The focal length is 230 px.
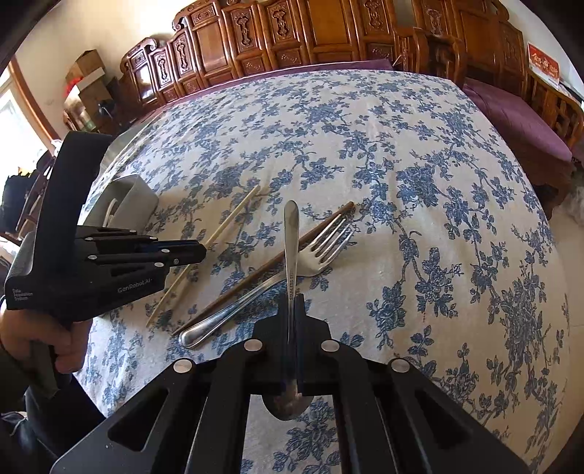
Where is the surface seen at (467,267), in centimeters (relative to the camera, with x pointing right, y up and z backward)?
(14.9, -1.8, -14.7)

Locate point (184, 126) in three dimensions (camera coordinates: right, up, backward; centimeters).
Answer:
(-26.2, 29.4, -45.1)

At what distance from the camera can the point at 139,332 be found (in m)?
0.186

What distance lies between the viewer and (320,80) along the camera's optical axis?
0.418m

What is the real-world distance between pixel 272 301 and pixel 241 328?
0.034 m

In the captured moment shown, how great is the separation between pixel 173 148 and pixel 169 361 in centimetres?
39.3

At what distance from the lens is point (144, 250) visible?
6.44 inches

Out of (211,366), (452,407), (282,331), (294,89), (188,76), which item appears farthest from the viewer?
(188,76)

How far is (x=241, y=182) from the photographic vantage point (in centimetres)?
26.5

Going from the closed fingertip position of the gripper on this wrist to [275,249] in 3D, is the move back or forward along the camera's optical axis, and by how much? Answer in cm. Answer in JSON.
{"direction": "forward", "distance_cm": 7.2}

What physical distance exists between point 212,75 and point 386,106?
130.4 cm

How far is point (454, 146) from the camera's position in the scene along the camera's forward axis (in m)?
0.222

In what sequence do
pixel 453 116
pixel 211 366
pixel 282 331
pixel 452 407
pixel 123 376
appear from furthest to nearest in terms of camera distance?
1. pixel 453 116
2. pixel 123 376
3. pixel 282 331
4. pixel 211 366
5. pixel 452 407

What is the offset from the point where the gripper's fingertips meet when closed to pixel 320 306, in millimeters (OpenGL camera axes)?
(21, -9, -35)

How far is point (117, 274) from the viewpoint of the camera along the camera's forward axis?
0.345 ft

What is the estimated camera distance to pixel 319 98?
0.355m

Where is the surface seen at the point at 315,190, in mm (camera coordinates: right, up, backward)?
(25, 58, -228)

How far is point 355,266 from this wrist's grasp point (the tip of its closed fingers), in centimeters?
7.1

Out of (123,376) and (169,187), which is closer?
(123,376)

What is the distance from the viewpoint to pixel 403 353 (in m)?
0.131

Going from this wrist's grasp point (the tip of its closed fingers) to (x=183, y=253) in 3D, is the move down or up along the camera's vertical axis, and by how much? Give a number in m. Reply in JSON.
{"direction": "up", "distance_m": 0.030}

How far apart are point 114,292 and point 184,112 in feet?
2.161

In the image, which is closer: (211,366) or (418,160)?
(211,366)

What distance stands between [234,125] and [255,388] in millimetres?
417

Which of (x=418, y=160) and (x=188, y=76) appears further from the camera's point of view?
(x=188, y=76)

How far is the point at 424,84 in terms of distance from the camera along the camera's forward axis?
34.5cm

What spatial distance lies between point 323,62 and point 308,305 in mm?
1237
